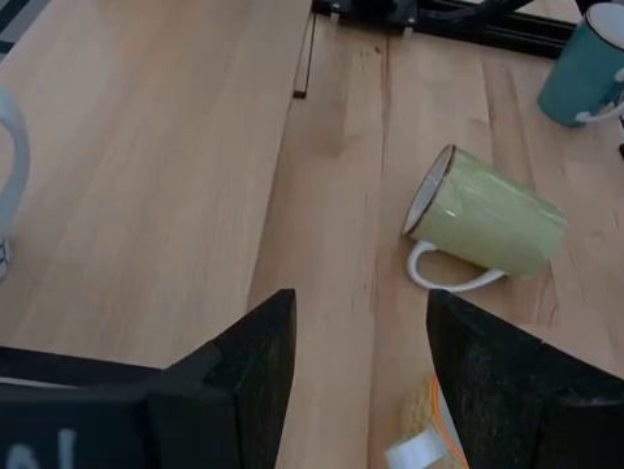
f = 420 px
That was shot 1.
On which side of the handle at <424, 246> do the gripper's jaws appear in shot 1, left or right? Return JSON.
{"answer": "left"}

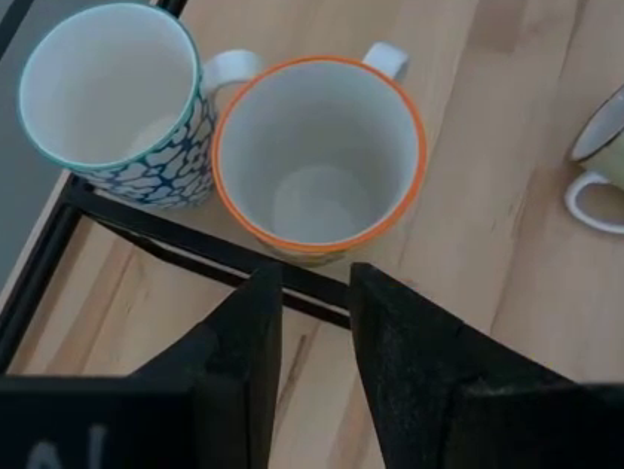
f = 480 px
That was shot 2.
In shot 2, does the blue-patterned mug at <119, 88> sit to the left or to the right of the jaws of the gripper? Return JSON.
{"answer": "left"}

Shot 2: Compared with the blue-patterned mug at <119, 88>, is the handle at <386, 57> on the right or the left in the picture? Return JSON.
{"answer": "right"}

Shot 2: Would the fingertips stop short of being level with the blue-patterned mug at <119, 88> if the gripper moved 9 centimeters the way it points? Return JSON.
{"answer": true}

